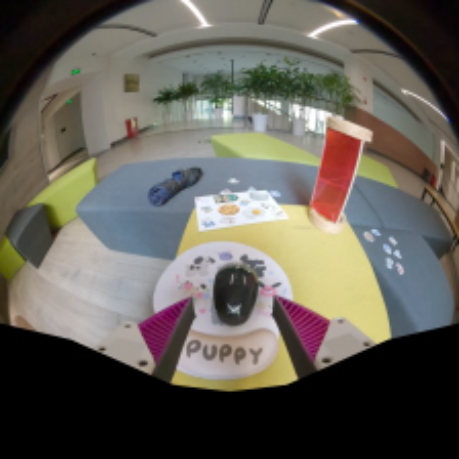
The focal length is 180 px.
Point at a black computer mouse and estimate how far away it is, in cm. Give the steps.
Location: (234, 283)
Edges: (214, 294), (257, 294)
Apparent span = 257 - 214 = 43 px
Actual span ≈ 5.7 cm
Distance = focal length * actual span / apparent span = 180 * 5.7 / 43 = 23.9 cm
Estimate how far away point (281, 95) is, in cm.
279.1
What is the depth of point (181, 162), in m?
0.831
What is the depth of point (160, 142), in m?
3.054
